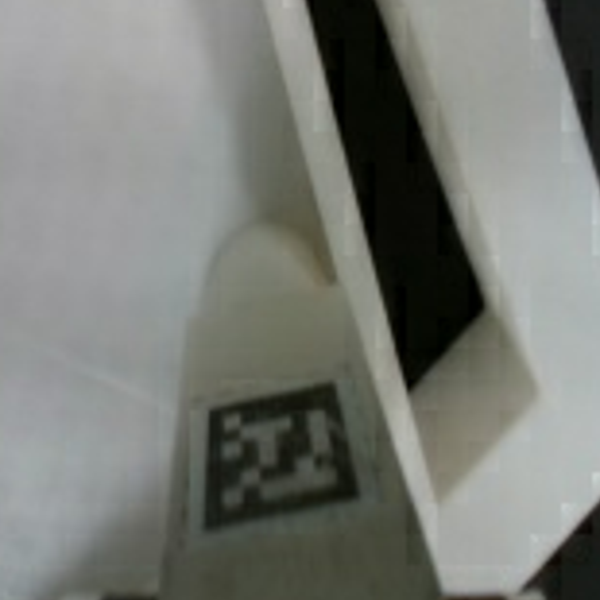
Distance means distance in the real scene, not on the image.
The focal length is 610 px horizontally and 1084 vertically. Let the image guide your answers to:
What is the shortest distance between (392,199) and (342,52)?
21mm

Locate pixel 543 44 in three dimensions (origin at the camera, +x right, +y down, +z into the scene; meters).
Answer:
(0.042, -0.025, 0.111)

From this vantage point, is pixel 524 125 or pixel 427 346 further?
pixel 427 346

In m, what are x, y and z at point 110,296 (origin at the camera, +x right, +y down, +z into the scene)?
(-0.043, -0.001, 0.137)

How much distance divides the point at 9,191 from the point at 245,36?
0.182 feet

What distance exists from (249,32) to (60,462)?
0.228 ft

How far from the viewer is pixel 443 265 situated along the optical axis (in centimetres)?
13.8

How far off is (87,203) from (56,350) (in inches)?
0.85

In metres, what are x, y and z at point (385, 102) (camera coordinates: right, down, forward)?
(0.018, -0.024, 0.132)

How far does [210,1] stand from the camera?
0.127 m

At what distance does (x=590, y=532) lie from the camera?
0.533 ft

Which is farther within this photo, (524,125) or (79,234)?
(79,234)

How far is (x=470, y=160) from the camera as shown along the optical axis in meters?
0.114

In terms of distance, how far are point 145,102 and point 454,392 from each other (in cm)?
7.5

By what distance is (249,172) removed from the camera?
0.441 ft

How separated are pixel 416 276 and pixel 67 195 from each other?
0.256 ft

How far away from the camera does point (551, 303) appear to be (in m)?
0.120

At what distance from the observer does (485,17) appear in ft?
0.356

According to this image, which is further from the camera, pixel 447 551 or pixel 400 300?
pixel 400 300

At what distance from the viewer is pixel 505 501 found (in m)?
0.124

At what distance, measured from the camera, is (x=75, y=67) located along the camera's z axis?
127 mm
